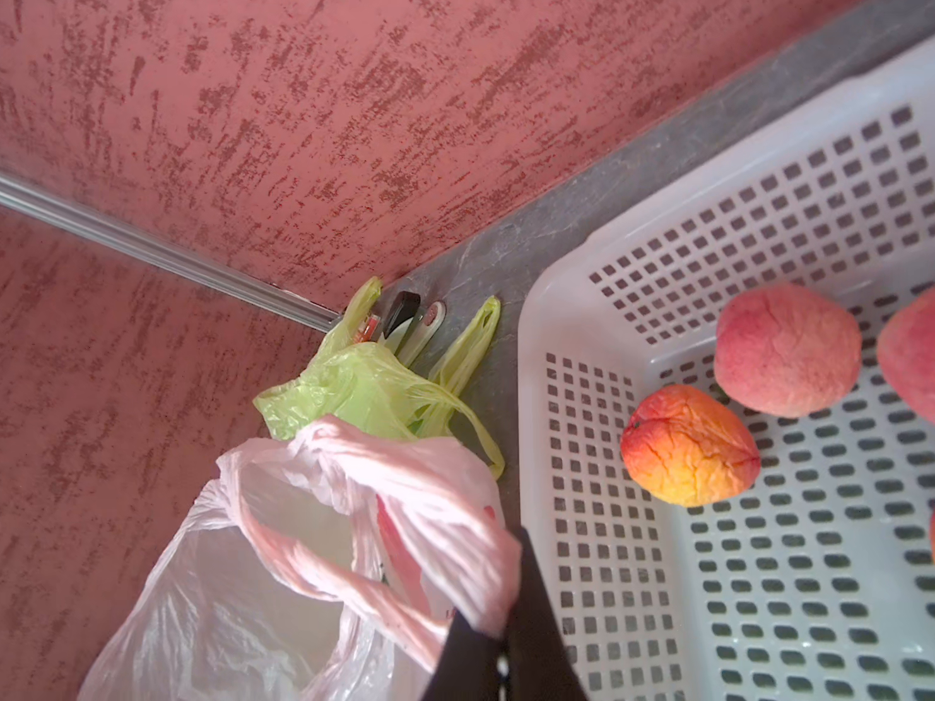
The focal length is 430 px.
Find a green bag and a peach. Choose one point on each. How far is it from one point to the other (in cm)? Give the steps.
Green bag: at (355, 383), depth ~ 56.2 cm
Peach: at (691, 457), depth ~ 21.9 cm
Gap across the image ~ 28.5 cm
Depth gap = 56.2 - 21.9 = 34.3 cm
Distance = sqrt(gap across the image**2 + depth gap**2) = sqrt(28.5**2 + 34.3**2) = 44.6 cm
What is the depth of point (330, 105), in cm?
44.7
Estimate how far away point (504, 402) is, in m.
0.425
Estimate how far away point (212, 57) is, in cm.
41.1
